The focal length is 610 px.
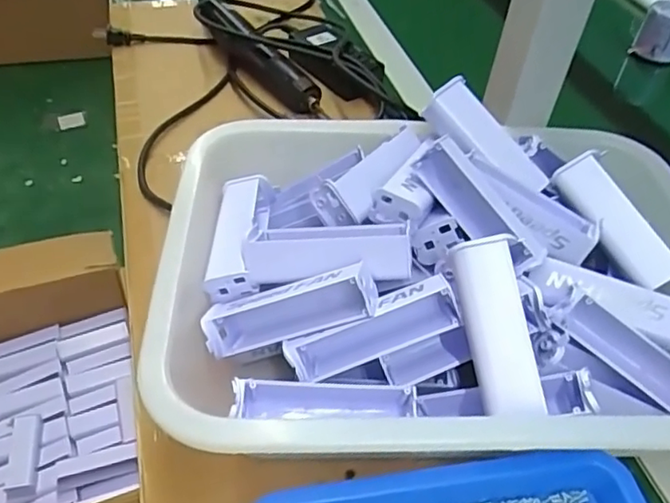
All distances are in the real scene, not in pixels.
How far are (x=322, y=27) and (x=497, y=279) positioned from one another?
46.8 cm

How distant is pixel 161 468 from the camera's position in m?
0.36

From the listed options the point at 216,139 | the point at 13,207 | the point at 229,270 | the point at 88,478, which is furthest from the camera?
the point at 13,207

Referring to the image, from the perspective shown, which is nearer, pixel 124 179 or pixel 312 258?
pixel 312 258

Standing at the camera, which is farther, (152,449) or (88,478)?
(88,478)

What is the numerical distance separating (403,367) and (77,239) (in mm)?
816

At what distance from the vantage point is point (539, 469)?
1.119ft

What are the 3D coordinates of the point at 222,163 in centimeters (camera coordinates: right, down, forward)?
(-8.2, -6.4, 44.2)

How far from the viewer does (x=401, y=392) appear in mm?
337

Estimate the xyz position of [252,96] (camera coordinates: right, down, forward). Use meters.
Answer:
(-0.087, -0.163, 0.638)

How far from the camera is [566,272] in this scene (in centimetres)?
38.9

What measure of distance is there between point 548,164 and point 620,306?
112 millimetres

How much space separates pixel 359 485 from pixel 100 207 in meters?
1.52

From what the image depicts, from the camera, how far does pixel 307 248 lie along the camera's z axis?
1.201ft

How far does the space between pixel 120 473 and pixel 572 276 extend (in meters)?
0.62

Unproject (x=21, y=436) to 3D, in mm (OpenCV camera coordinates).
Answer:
(-414, 244, 801)

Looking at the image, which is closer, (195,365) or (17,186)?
(195,365)

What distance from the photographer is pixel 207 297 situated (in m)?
0.38

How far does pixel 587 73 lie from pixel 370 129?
447 millimetres

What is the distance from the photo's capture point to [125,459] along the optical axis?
2.519ft

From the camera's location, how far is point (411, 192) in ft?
1.28

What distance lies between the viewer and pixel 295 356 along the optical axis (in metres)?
0.35

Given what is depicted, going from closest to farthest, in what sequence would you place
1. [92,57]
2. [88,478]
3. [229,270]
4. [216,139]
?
1. [229,270]
2. [216,139]
3. [88,478]
4. [92,57]
